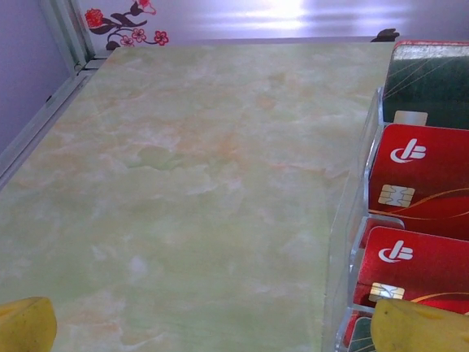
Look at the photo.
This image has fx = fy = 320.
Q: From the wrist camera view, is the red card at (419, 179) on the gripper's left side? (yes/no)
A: no
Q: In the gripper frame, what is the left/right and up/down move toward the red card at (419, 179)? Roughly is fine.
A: right by 0.07 m, then up by 0.02 m
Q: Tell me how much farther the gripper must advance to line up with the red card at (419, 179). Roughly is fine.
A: 0.04 m
